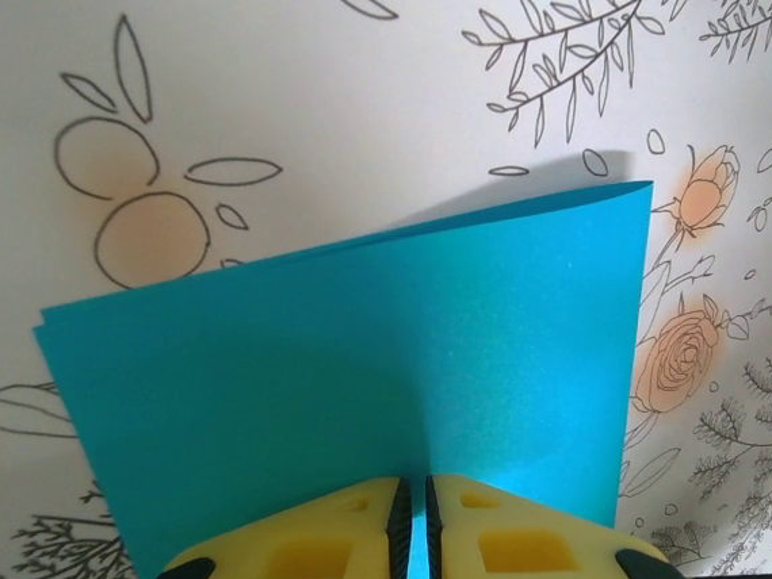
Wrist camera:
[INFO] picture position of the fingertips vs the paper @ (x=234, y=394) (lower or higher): Lower
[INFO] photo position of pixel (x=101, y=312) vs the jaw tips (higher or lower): Higher
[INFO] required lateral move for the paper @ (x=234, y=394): Left
